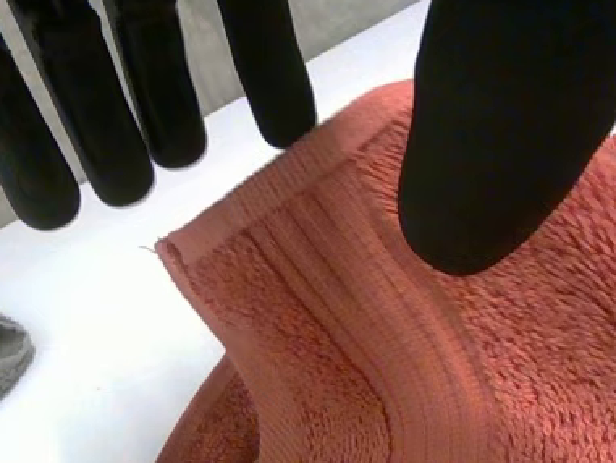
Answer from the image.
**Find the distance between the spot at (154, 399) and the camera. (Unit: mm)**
282 mm

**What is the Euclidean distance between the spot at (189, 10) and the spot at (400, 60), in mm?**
232 mm

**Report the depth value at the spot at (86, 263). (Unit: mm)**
443 mm

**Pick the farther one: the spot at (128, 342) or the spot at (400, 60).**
the spot at (400, 60)

